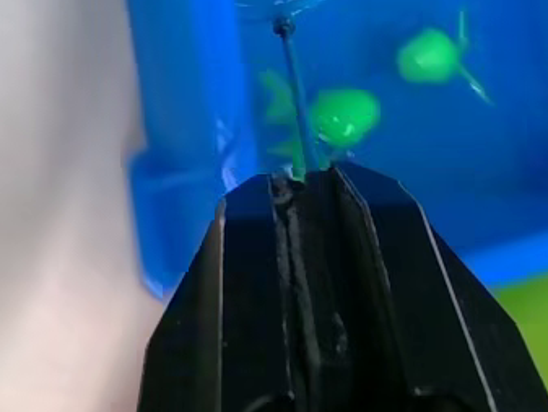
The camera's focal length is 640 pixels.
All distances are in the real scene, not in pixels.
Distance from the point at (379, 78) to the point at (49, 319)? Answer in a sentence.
The direct distance between the point at (49, 319) and the point at (379, 78) works out to 13.4cm.
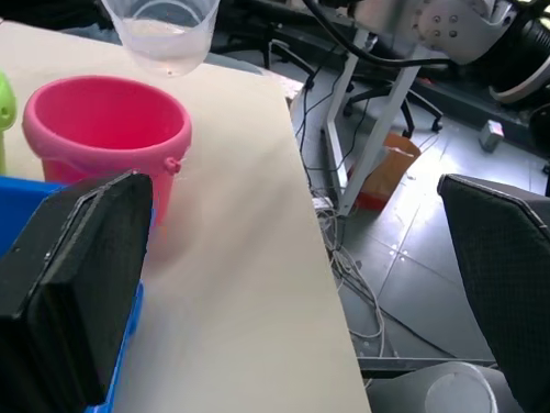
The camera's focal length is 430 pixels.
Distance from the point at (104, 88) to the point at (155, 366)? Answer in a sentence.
The direct distance between the point at (155, 366) and the point at (104, 88) works out to 20.6cm.
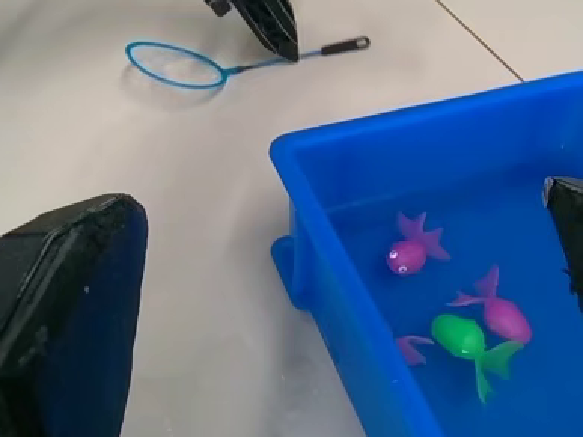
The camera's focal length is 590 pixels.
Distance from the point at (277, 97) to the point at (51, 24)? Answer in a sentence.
The direct distance between the point at (51, 24) and the point at (277, 97) works out to 19.9cm.
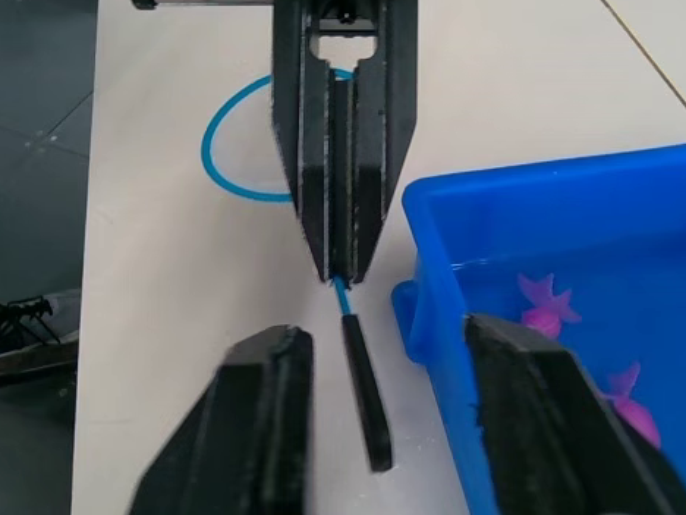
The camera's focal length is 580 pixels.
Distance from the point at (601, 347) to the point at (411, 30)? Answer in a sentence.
The direct distance between the point at (411, 30) and the point at (601, 347) works out to 18.6cm.
